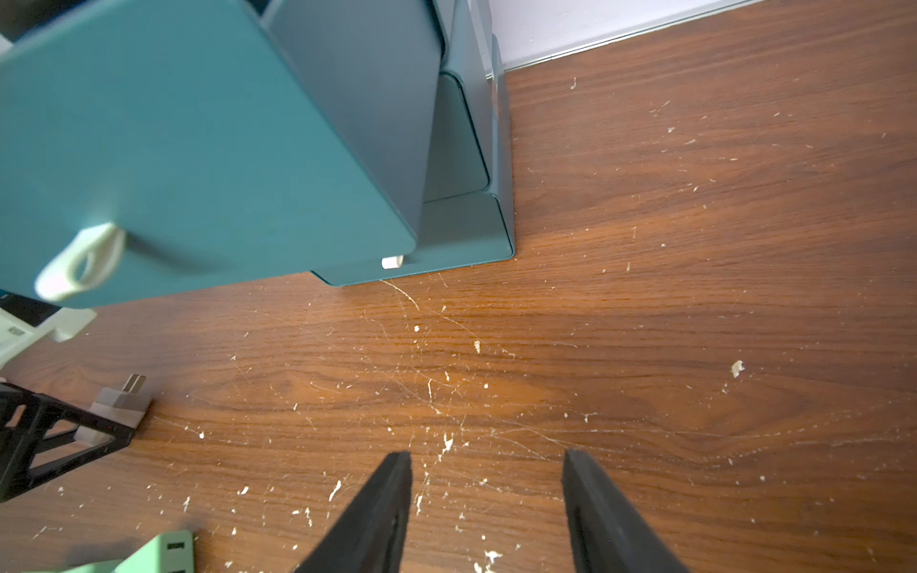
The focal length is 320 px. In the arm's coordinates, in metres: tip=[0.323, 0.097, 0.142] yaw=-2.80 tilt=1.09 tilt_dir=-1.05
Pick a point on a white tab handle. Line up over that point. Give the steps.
White tab handle: pixel (97, 245)
Where the gripper would land: (537, 497)
Error right in the image ≈ -0.086 m
Error up in the image ≈ 0.047 m
Image right, in the arm's axes = (cos(yaw), sin(yaw)) = (cos(-2.80), sin(-2.80)) = (-0.942, -0.335)
Image up, in the arm's axes = (-sin(yaw), cos(yaw)) = (0.335, -0.942)
Move = error right * image right + error up * image up = -0.086 * (-0.942, -0.335) + 0.047 * (0.335, -0.942) = (0.097, -0.015) m
Goal = tip + move = (0.323, 0.097) + (0.097, -0.015) = (0.420, 0.082) m
Length of the move = sqrt(0.097^2 + (-0.015)^2) = 0.098 m
Lined up before the move (within 0.02 m)? 0.098 >= 0.02, so no
